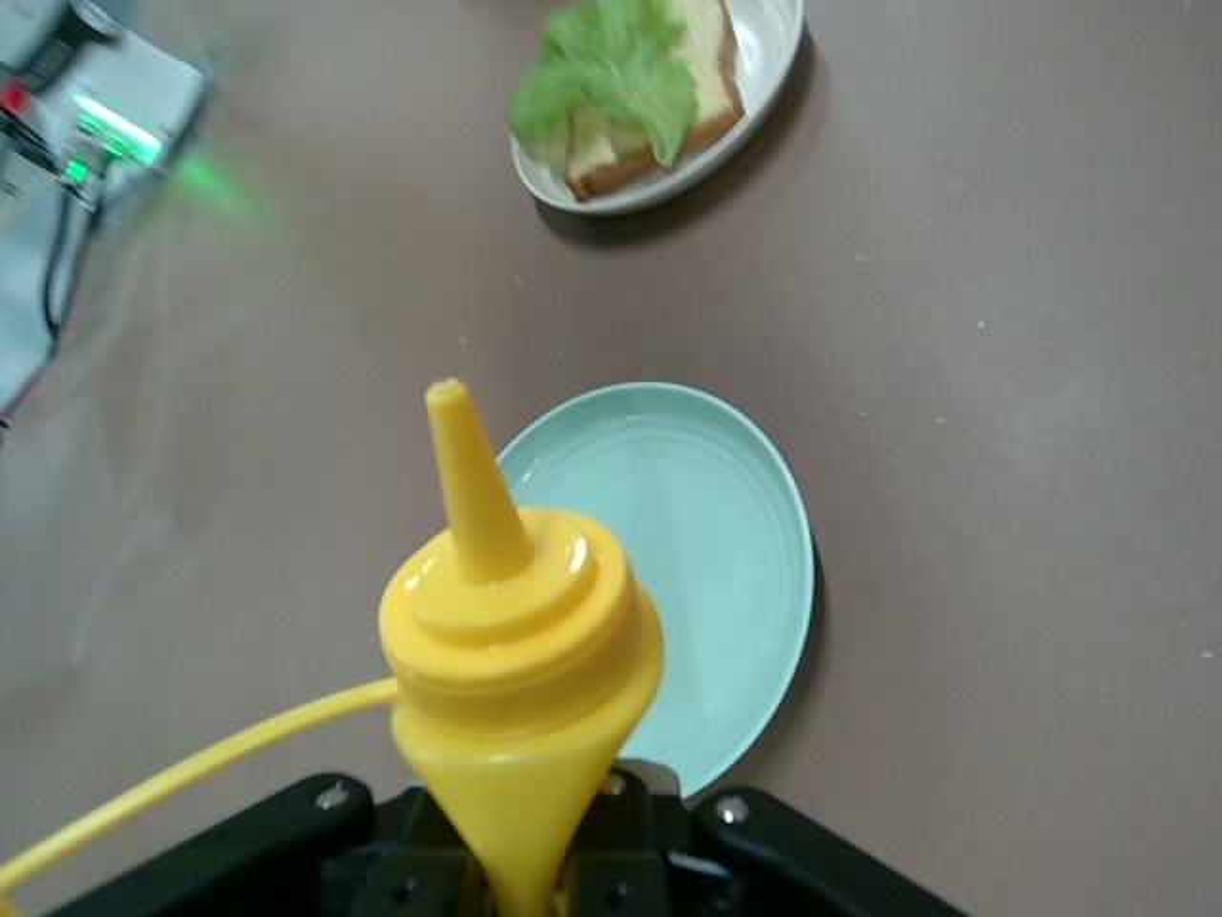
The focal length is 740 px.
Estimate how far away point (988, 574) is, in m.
0.28
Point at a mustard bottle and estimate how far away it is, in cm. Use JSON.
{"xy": [520, 625], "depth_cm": 9.5}
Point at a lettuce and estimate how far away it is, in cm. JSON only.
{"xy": [604, 58], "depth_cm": 45.5}
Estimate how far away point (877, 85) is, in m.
0.39
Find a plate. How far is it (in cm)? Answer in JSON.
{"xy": [655, 459], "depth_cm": 36.6}
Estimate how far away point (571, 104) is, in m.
0.46
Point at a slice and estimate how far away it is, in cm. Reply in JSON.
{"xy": [608, 151], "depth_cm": 44.6}
